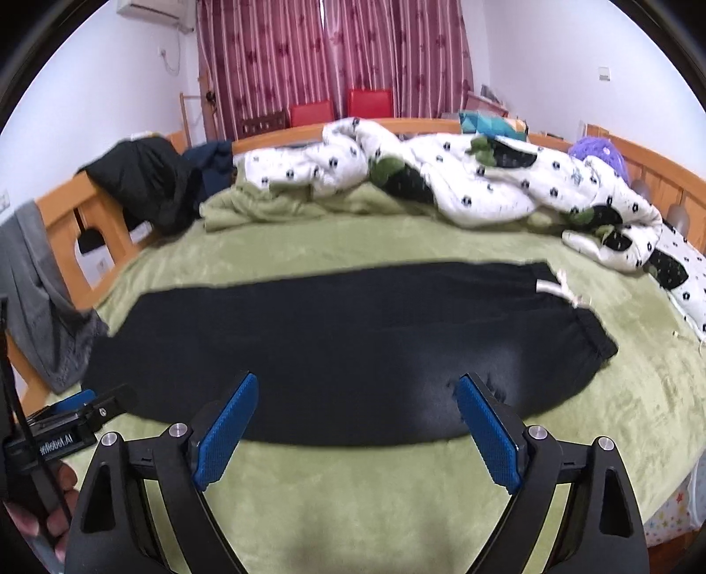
Who's closer to the camera, the pants located at (335, 353) or the rumpled white patterned quilt located at (485, 176)?
pants
Between the white drawstring located at (551, 287) and point (315, 119), which is further from where the shot was taken?
point (315, 119)
closest to cam between point (330, 494) and point (130, 349)?
point (330, 494)
From the camera, how far is point (211, 312)? I need it in inches. Roughly is fine.
18
